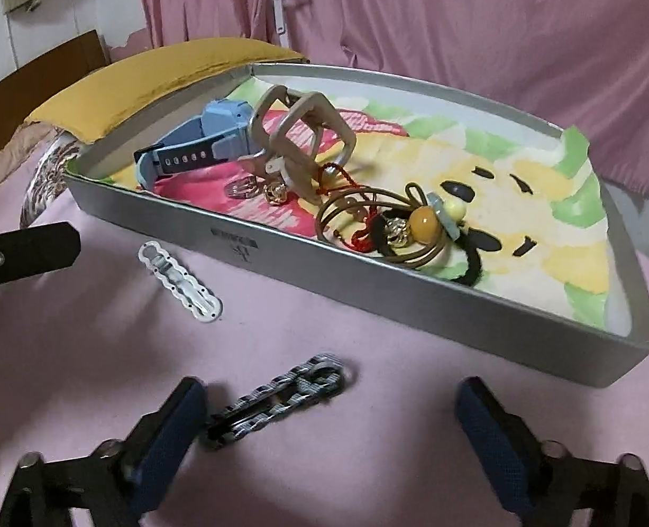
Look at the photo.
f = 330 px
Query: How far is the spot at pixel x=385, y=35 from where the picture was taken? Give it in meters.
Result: 0.997 m
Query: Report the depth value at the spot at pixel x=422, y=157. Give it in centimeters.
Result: 21.6 cm
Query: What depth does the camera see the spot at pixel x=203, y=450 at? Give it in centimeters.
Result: 9.6 cm
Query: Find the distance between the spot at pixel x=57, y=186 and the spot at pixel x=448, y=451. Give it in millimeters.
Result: 627 mm
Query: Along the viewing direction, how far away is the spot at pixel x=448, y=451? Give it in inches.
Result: 3.7 in
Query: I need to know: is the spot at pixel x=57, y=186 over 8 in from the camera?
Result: yep
